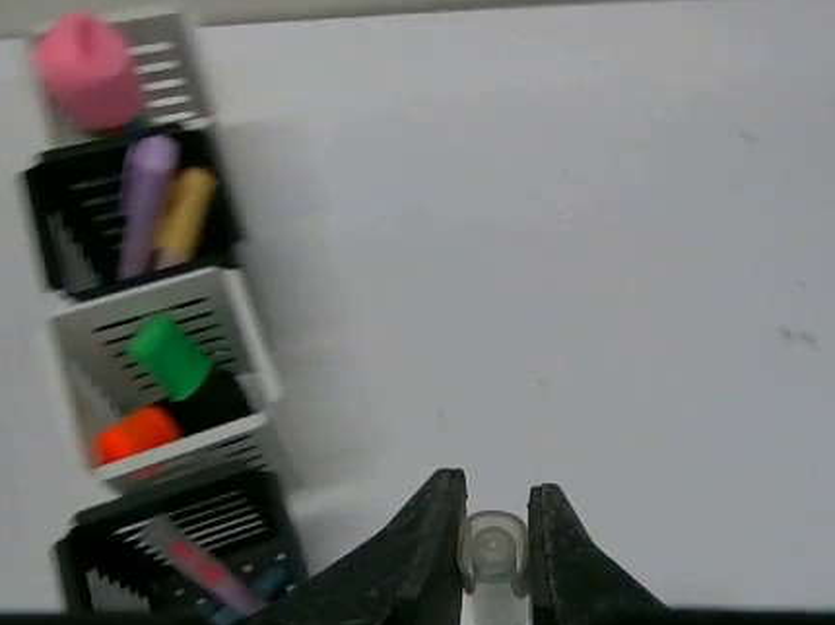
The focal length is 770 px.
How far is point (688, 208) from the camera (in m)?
0.529
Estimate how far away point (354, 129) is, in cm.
51.6
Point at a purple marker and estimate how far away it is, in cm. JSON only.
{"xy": [152, 158], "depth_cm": 35.4}
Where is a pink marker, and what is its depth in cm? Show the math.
Pixel: (84, 57)
Edge pixels: (48, 94), (131, 52)
Span in pixels = sqrt((131 - 48)**2 + (94 - 52)**2) = 93 px
True span ~ 4.3 cm
Distance = focal length * true span / span in pixels = 770 * 4.3 / 93 = 35.6 cm
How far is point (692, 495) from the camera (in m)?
0.445
